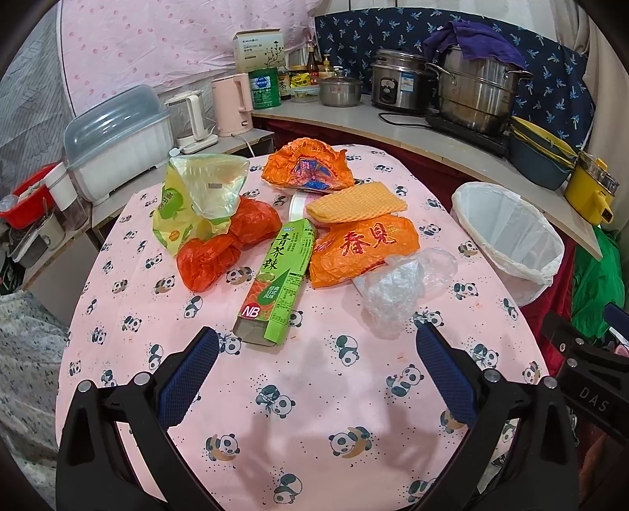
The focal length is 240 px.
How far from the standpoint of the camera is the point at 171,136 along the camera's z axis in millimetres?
648

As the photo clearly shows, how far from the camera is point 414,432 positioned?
158mm

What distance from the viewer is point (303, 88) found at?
875mm

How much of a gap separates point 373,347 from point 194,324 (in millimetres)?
202

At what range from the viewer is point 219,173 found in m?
0.242

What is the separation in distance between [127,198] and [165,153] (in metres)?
0.216

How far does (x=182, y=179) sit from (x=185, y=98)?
26.31 inches

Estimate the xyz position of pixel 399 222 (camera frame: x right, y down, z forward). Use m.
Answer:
(0.108, -0.042, 0.295)

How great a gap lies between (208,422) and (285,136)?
3.064 ft

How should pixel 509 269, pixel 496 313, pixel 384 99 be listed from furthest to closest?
pixel 384 99
pixel 509 269
pixel 496 313

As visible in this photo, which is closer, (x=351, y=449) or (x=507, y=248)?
(x=351, y=449)

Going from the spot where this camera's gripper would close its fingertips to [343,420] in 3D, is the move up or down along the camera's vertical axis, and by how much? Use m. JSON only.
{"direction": "down", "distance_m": 0.109}

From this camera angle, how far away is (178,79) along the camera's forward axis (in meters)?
0.668

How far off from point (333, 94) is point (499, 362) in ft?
3.165

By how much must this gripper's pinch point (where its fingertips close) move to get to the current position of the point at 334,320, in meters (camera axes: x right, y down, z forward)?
(0.021, 0.034, 0.118)

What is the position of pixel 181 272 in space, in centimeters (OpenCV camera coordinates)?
(-16.3, 2.2, 26.1)

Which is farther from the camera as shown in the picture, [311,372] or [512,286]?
[512,286]

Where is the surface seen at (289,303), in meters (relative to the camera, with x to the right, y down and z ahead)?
(-0.026, 0.048, 0.239)

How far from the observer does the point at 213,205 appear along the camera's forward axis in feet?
0.769

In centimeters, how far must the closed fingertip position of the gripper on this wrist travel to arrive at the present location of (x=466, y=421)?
9.4

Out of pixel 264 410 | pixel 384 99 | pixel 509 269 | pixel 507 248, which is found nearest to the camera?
pixel 264 410

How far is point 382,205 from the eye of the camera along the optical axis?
0.302 m

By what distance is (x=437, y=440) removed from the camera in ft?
0.482

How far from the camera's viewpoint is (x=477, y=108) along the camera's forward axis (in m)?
0.488

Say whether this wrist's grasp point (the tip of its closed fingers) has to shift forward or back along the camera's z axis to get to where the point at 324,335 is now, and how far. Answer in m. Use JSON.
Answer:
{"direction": "forward", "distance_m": 0.105}

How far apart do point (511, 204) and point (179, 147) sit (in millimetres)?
1012

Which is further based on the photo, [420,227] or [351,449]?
[420,227]
